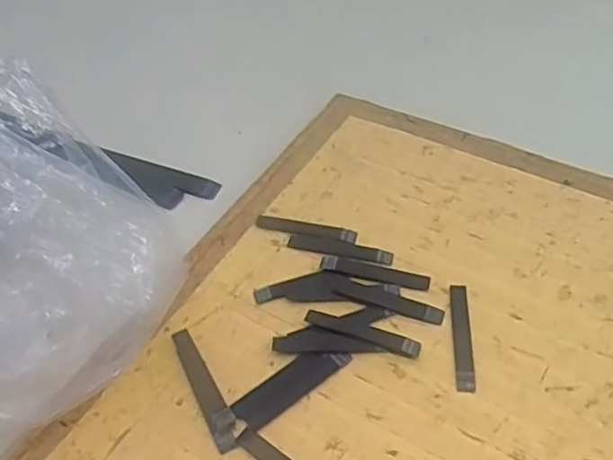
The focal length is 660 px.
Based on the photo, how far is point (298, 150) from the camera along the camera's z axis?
444 mm

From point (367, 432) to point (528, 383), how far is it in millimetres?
83

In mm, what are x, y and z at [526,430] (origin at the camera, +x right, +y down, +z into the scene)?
(101, 92, 301)

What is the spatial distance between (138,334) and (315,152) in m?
0.179

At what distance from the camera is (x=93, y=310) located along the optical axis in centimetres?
32.7

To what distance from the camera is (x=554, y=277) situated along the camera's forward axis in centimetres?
35.8

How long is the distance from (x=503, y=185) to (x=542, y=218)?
0.034 meters

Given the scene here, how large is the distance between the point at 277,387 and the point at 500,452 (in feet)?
0.352

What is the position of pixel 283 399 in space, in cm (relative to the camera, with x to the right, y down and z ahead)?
(-1.1, 8.2, 31.8)

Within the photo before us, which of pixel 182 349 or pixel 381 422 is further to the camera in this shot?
pixel 182 349

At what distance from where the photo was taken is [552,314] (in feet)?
1.124

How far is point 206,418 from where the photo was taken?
0.312 meters

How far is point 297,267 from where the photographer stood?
0.370 meters

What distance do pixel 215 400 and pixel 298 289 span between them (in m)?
0.077

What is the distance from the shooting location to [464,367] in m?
0.323

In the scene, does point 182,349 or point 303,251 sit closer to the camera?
point 182,349

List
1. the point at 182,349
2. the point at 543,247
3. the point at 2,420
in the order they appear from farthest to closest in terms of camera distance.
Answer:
the point at 543,247, the point at 182,349, the point at 2,420

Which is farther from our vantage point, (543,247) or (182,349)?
(543,247)

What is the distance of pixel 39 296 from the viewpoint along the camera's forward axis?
320 millimetres

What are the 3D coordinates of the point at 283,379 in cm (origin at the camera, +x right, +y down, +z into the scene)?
(-1.1, 7.4, 32.4)

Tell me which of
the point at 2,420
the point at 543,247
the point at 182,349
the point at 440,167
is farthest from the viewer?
the point at 440,167

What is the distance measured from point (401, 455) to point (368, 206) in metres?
0.158

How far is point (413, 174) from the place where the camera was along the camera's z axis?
420mm
